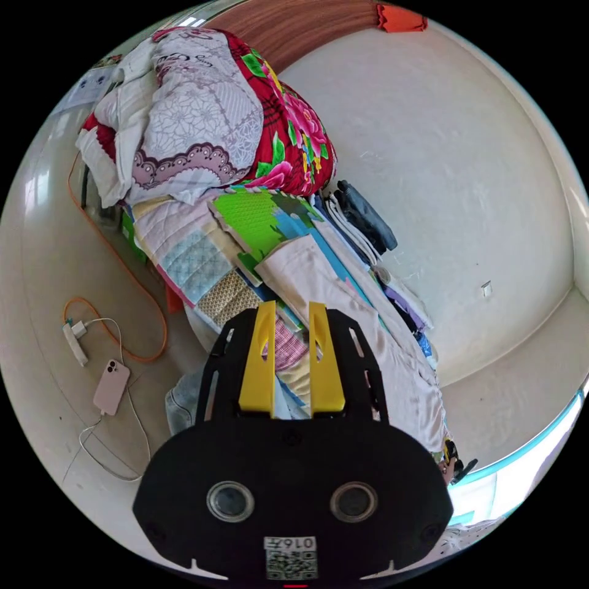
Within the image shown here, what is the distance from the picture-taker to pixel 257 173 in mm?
281

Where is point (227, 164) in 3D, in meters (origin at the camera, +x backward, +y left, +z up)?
(-0.207, 0.108, 0.212)

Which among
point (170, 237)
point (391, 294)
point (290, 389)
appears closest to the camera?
point (170, 237)

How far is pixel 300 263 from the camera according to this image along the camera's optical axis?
1.040 ft

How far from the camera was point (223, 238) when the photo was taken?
0.253 m

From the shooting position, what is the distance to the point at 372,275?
93.5 centimetres

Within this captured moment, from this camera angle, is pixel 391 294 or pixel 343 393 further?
pixel 391 294

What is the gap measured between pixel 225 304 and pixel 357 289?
429 millimetres

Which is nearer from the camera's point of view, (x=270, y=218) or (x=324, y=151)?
(x=270, y=218)

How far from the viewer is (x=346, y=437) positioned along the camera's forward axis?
1.77 inches

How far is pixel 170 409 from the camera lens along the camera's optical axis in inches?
7.91

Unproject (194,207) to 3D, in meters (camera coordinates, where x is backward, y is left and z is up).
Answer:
(-0.236, 0.172, 0.156)

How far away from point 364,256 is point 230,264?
0.731m

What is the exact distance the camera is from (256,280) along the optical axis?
0.825ft

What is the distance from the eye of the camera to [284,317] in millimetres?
265

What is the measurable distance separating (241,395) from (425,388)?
2.732ft

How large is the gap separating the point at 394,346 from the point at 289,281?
466 mm

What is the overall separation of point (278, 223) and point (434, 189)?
1.261 meters

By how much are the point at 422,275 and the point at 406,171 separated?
31.19 inches

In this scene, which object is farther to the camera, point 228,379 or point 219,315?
point 219,315

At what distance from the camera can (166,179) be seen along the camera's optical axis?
0.153m

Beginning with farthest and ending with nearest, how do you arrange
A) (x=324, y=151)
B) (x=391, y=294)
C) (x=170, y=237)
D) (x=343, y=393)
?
1. (x=391, y=294)
2. (x=324, y=151)
3. (x=170, y=237)
4. (x=343, y=393)

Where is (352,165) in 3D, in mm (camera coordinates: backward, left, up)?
(-939, -379, 923)
